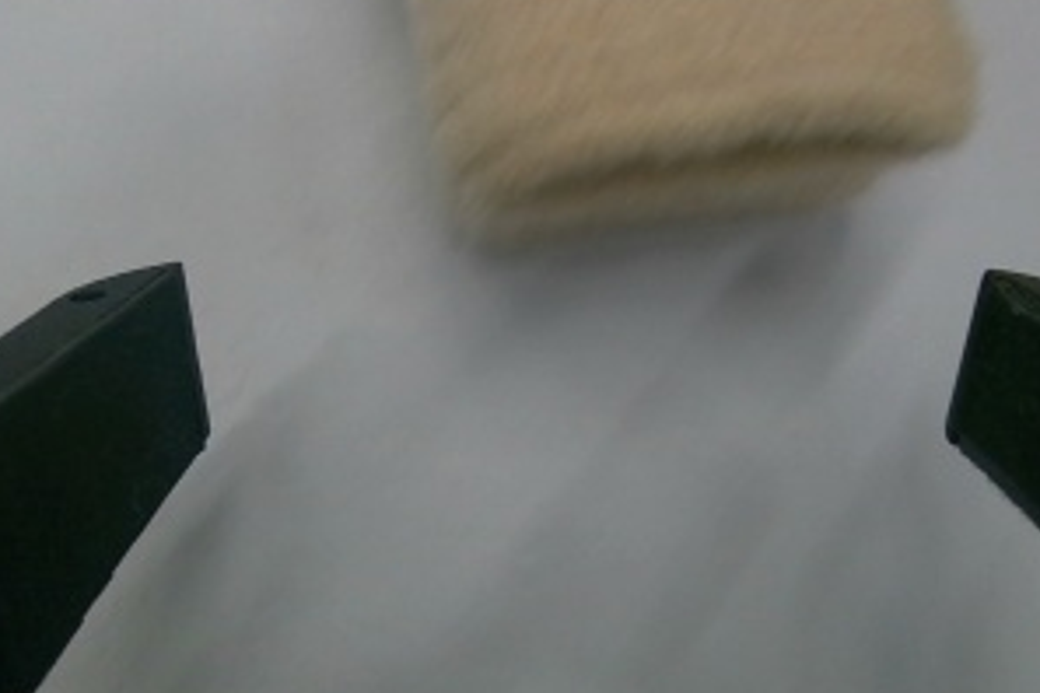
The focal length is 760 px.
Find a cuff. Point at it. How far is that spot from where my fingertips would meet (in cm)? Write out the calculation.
Where the fingertips would meet: pixel (596, 325), depth ≈ 11.2 cm
Cuff: pixel (681, 50), depth ≈ 9.6 cm
Ahead = object depth - fingertip depth = 9.6 - 11.2 = -1.6 cm
Right of the fingertips ≈ 0.9 cm
Down from the fingertips ≈ -3.5 cm
Total distance = √(ahead² + right² + down²) = √((-1.6)² + 0.9² + (-3.5)²) = 4.0 cm
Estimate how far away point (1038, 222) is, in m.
0.143
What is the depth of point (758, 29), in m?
0.098
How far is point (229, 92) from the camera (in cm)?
13.7
